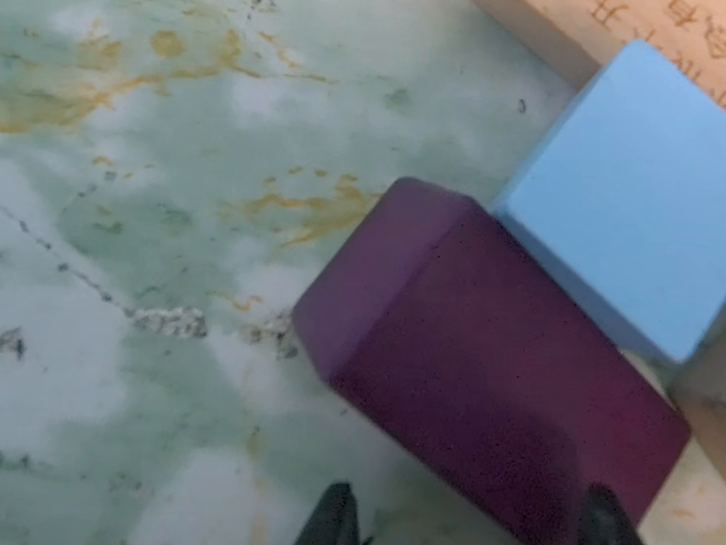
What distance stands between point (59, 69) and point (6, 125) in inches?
0.46

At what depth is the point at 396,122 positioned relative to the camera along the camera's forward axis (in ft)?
0.372

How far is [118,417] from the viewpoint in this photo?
0.374ft

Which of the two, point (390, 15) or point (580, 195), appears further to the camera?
point (390, 15)

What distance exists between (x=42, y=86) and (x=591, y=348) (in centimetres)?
9.7

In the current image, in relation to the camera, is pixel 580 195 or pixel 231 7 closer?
pixel 580 195

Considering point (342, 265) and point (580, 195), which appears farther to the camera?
point (342, 265)

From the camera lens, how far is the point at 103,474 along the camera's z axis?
0.373 ft

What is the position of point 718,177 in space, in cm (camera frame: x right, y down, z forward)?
(4.8, -1.2, 8.3)

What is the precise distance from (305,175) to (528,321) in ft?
0.146

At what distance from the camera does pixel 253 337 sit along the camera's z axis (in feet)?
0.373

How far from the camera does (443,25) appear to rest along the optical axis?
0.113 metres

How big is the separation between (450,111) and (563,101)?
0.021 meters

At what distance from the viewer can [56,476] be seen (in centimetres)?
11.4

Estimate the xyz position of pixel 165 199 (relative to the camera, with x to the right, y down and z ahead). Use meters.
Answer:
(-0.031, -0.012, 0.114)

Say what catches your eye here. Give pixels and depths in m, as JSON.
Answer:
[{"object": "light blue cube", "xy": [645, 196], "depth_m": 0.083}]

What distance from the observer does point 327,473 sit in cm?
11.3

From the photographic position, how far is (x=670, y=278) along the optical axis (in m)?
0.083
